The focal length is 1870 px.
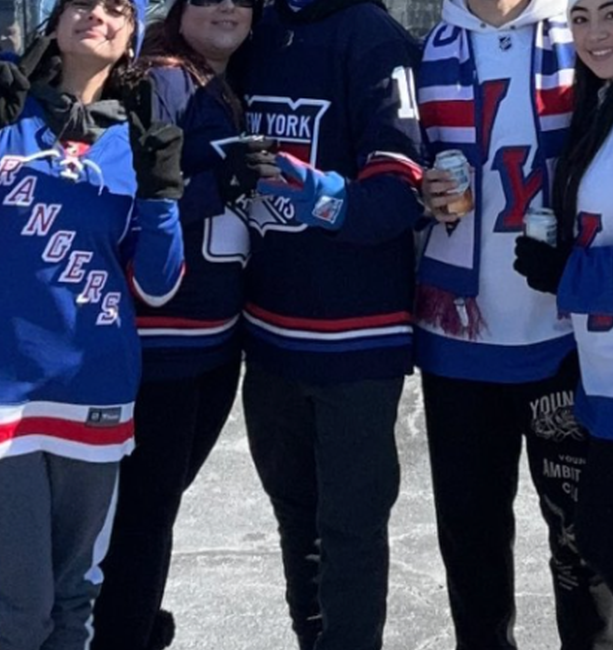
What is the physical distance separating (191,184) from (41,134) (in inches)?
17.4

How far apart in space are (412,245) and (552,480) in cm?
65

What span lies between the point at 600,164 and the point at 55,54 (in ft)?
3.95

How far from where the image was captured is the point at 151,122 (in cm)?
410

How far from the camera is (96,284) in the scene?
3927mm

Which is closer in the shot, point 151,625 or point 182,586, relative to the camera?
point 151,625

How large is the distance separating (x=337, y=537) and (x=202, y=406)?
0.46 meters

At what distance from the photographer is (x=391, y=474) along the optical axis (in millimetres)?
4360

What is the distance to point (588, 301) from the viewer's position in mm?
4004

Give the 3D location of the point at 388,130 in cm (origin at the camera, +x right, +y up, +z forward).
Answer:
(18, 44, 421)

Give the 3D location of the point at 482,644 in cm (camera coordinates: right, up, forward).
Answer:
(43, -79, 464)

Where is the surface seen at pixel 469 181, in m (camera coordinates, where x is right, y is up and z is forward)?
(0.37, 0.33, 4.24)

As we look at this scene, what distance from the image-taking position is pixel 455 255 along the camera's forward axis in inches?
171

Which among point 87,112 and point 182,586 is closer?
point 87,112

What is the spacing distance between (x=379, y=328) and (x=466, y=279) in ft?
0.77

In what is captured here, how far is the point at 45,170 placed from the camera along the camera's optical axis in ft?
12.7

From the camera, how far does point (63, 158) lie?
389 centimetres

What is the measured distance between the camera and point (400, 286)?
171 inches

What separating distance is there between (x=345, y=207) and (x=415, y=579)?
2215 millimetres

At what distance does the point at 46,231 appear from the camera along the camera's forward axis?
12.7ft
